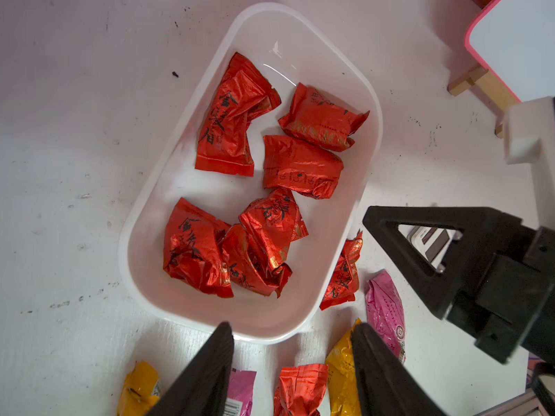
Determine whether the spot at (185, 310) is positioned farther from the camera than the spot at (498, 20). Format: JSON
Answer:
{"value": false}
How far from the camera would you say the spot at (365, 279) is? [centimetres] Format: JSON
Answer:
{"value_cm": 31.3}
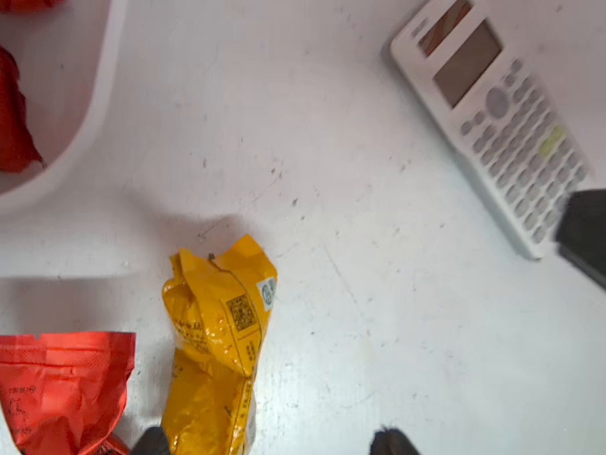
Determine whether the spot at (363, 181) is positioned farther from the camera than the spot at (16, 404). Format: JSON
Answer:
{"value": true}
How far from the camera would you say the spot at (102, 258) is? [centimetres] Format: JSON
Answer:
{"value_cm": 21.0}
